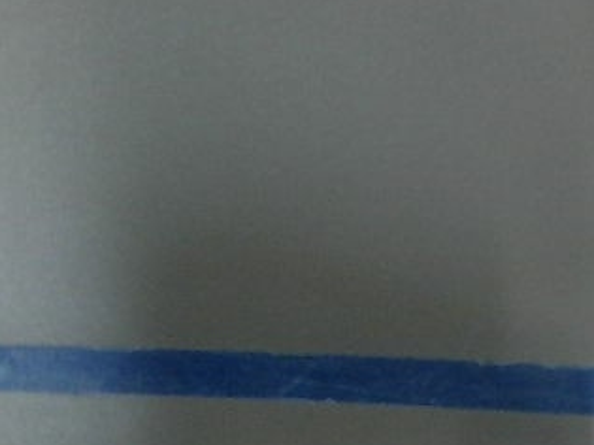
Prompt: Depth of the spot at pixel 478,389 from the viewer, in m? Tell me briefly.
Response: Its depth is about 0.170m.

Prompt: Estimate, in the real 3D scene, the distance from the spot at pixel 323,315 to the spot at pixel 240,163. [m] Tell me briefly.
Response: Estimated: 0.034m.

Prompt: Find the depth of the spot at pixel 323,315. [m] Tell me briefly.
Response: It's 0.174m away.

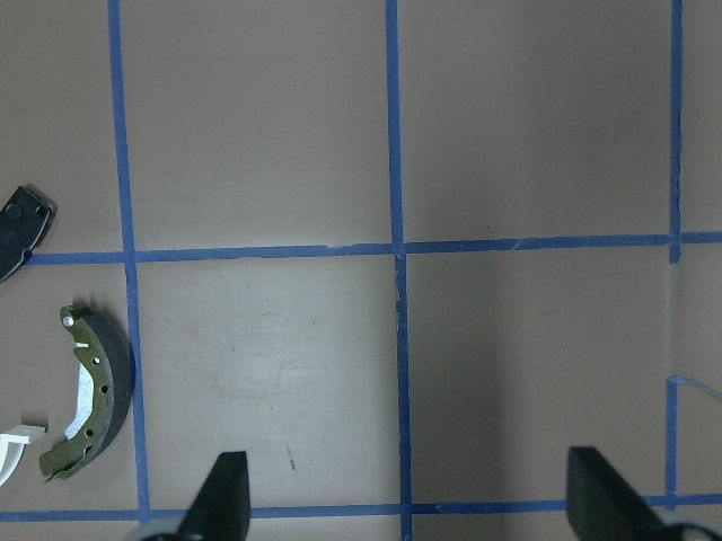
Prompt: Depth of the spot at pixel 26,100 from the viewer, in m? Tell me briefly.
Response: Its depth is about 0.455m.

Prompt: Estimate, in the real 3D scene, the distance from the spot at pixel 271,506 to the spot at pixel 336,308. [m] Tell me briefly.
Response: Estimated: 0.194m.

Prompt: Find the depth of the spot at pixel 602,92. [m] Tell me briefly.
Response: It's 0.451m away.

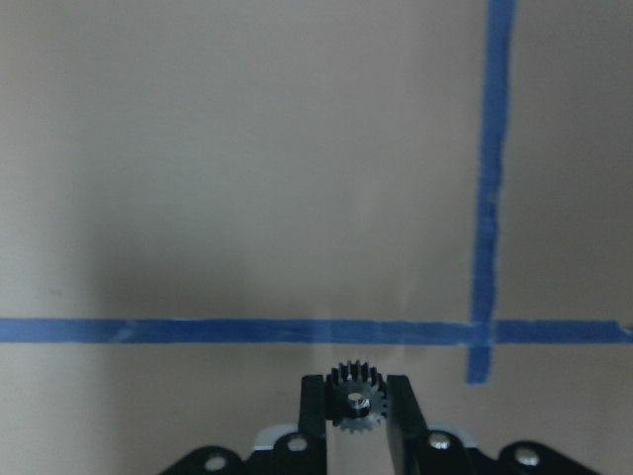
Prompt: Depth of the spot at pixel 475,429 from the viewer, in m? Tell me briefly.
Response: Its depth is about 0.189m.

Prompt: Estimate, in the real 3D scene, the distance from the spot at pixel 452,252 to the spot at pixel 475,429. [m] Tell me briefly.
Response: Estimated: 0.076m.

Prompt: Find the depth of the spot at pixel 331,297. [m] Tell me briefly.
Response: It's 0.177m away.

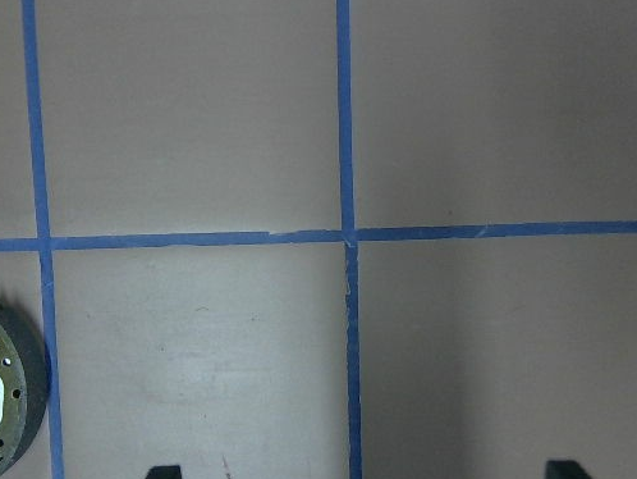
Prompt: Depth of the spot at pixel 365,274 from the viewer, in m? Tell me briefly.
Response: Its depth is about 0.466m.

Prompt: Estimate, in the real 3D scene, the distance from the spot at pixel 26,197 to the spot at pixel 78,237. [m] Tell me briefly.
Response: Estimated: 0.050m.

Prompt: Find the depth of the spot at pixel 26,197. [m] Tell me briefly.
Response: It's 0.462m away.

